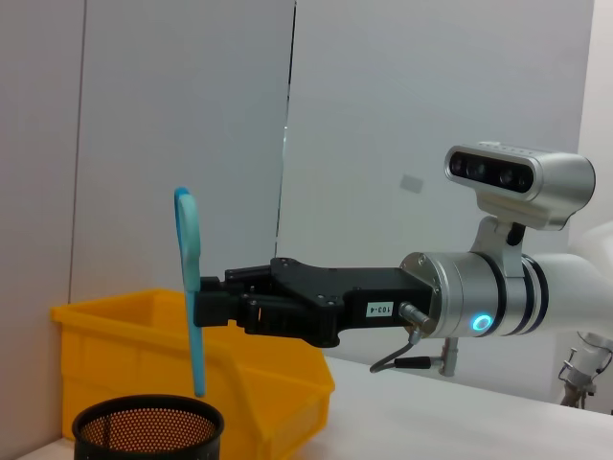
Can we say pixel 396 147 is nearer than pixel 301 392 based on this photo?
No

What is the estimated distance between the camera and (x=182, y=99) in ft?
2.127

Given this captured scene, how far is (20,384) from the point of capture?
1.598 ft

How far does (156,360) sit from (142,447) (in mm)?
108

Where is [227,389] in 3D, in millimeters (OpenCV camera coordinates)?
(-54, 116, 433)

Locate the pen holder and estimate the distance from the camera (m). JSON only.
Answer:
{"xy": [148, 431], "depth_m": 0.364}

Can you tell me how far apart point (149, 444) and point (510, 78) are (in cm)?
63.4

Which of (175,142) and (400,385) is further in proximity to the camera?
(400,385)

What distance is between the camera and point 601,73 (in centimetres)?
230.5

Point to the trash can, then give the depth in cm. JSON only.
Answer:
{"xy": [278, 383], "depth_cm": 55.1}

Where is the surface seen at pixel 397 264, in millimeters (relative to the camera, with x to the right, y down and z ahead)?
(138, 46, 824)

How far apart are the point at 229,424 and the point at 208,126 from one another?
383 mm

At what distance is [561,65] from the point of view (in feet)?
2.429

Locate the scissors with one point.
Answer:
(192, 287)

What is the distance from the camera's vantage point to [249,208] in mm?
814

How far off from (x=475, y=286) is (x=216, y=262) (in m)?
0.448

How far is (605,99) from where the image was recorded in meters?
2.303

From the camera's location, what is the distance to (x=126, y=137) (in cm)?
57.5

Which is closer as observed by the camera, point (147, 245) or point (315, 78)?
point (147, 245)

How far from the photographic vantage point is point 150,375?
0.469 meters
